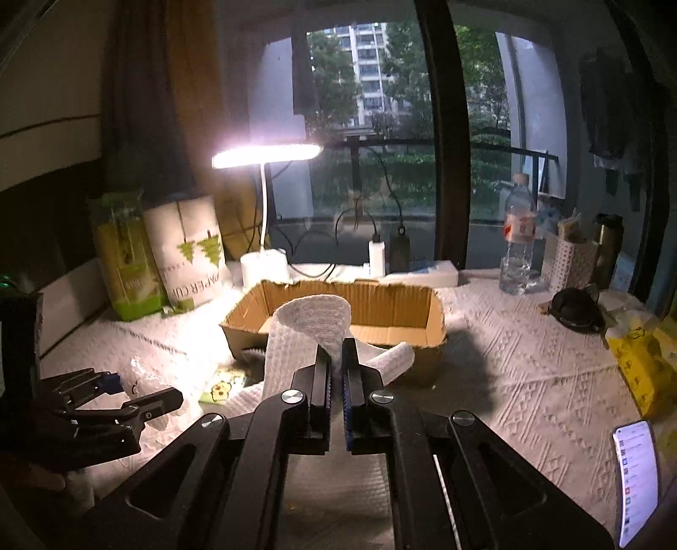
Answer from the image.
Identify whichever of the spot at pixel (255, 110) and the spot at pixel (140, 255) lies farther from the camera. spot at pixel (255, 110)
what is distance of the spot at pixel (342, 209) to the camera
Give it in inches. 25.0
Which of the spot at pixel (550, 198) and the spot at pixel (236, 204) is the camera farther from? spot at pixel (550, 198)
What's the depth of the spot at pixel (278, 96) in this frame in inches? 21.1
depth of the spot at pixel (356, 247)
Give it in inches. 25.9
